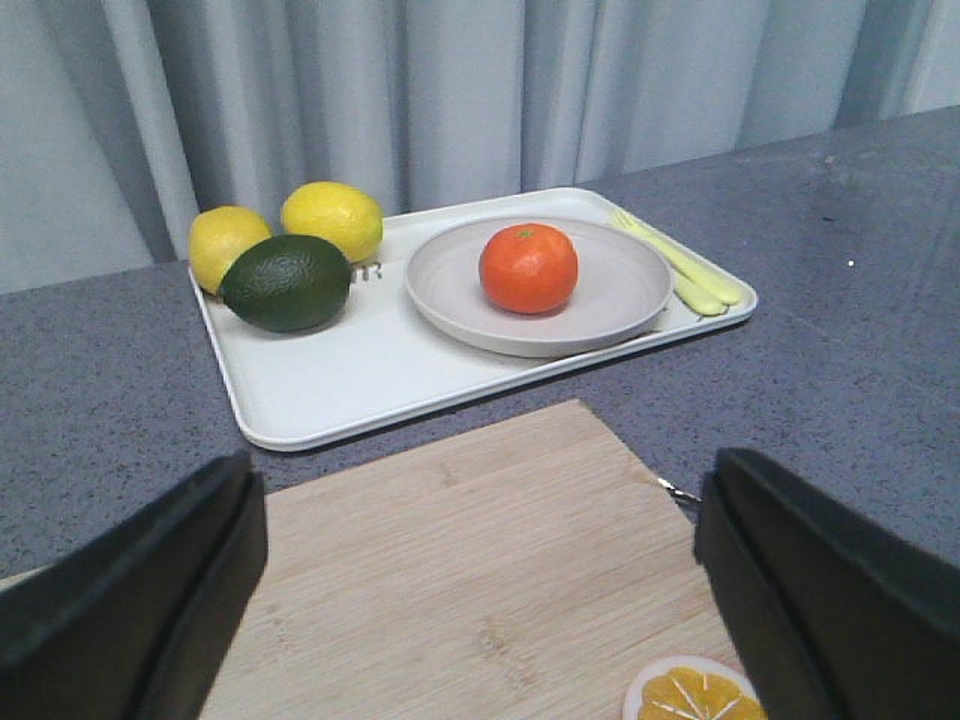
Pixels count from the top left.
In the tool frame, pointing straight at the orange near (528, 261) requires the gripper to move down.
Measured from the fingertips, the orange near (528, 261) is 0.39 meters away.
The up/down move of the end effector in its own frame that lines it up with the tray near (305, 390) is 0.12 meters down.
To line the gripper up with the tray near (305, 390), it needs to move 0.10 meters to the left.
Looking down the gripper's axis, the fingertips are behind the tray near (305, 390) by 0.32 meters.
